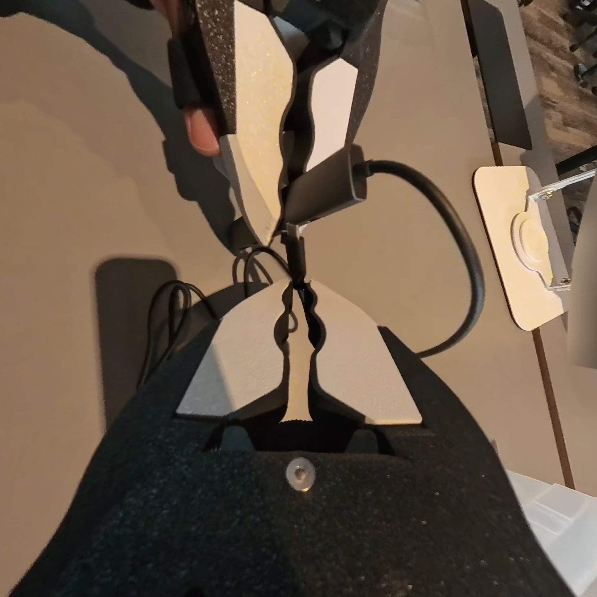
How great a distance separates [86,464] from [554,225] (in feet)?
2.056

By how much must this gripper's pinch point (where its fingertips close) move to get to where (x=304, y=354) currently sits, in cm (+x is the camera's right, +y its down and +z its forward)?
(0.5, 5.5, 6.4)

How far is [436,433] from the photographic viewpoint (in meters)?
0.062

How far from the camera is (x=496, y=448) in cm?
28.1

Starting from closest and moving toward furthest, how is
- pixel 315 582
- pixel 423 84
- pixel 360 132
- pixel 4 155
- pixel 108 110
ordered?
1. pixel 315 582
2. pixel 4 155
3. pixel 108 110
4. pixel 360 132
5. pixel 423 84

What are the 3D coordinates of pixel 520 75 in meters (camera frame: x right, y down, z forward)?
(0.375, -0.377, 0.424)

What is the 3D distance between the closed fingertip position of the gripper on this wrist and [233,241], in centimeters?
8.0

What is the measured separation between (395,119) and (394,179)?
79 mm

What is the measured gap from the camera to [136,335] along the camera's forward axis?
0.165 metres

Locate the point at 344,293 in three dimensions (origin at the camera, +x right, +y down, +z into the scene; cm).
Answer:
(4.2, -0.4, 23.2)

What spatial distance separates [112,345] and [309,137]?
6.69 inches

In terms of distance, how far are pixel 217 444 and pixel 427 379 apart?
0.201ft

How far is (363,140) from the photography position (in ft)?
0.875

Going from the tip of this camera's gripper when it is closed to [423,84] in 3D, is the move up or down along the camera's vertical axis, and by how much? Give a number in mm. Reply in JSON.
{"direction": "up", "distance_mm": 265}

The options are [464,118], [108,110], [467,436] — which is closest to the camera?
[467,436]

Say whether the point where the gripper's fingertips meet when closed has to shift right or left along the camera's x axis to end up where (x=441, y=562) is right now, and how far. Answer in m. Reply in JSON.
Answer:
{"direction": "right", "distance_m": 0.022}

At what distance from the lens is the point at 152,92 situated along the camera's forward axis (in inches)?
7.47

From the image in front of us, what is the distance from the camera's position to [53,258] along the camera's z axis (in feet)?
0.505

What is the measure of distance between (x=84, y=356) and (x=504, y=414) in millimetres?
412

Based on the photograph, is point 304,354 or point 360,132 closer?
point 304,354

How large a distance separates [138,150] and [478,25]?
555 millimetres

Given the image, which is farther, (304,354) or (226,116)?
(304,354)

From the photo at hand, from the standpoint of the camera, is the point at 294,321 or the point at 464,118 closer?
the point at 294,321

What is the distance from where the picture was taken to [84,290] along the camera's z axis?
0.158 m

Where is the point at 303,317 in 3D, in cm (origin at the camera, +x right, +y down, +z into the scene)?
(0.4, 1.7, 21.3)

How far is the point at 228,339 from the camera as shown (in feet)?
0.286

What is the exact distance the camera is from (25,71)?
161 mm
